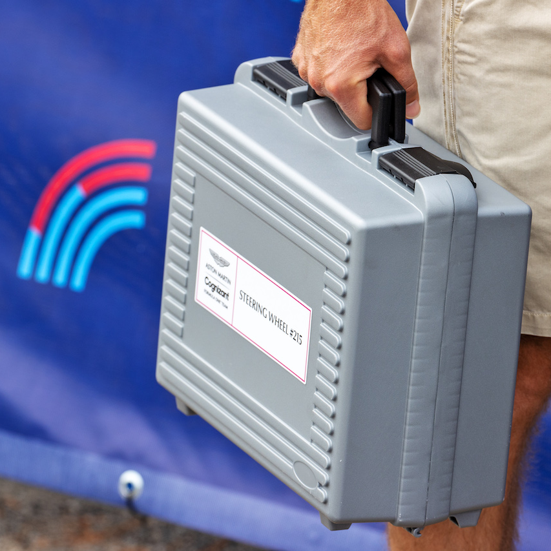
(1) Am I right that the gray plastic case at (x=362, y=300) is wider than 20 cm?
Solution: Yep
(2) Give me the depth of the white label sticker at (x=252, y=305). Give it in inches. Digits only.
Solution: 61.2
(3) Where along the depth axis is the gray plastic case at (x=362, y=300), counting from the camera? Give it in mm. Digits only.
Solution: 1419
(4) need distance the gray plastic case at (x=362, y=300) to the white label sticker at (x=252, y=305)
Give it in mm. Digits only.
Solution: 176
